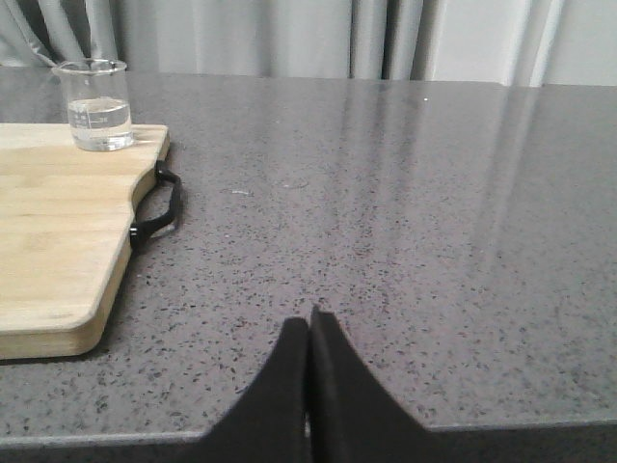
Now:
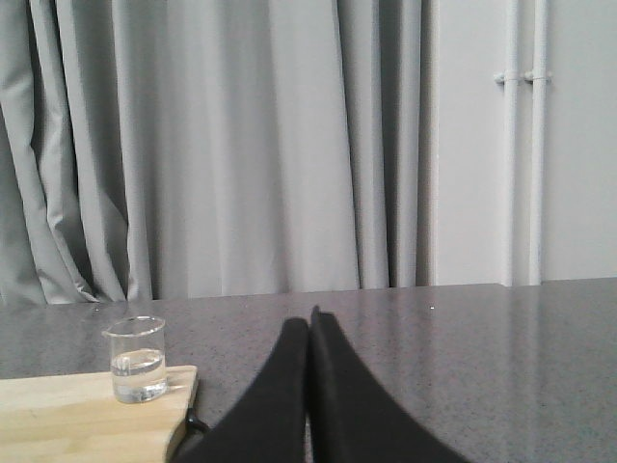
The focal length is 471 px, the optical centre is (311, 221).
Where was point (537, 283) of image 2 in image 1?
[538, 85]
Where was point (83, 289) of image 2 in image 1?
[39, 51]
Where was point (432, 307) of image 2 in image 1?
[425, 99]
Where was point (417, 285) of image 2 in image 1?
[412, 77]
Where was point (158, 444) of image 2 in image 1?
[123, 186]
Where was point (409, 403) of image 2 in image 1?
[392, 176]
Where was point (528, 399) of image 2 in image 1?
[515, 180]
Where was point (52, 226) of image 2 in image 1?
out of view
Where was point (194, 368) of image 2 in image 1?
[164, 128]
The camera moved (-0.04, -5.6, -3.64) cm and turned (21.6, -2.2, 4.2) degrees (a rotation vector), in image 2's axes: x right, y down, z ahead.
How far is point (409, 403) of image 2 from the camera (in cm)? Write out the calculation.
Match in image 1: (392, 176)
Lens distortion: small
Without the rotation = (392, 176) rotated by (-21.6, 2.2, -4.2) degrees = (417, 351)
Parallax in y = 351 - 403 = -52 px
Pixels from centre = 351 - 221 = 130 px
Depth = (focal length * move down - pixels from centre * move ahead) / parallax = (471 * (-5.6) - 130 * (-3.64)) / (-52) = (-2637.6 - (-473.2)) / (-52) = -2164.4 / (-52) = 41.6 cm
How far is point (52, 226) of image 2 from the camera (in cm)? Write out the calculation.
Match in image 1: out of view, so can't triangulate
Estimated depth: about 73.1 cm
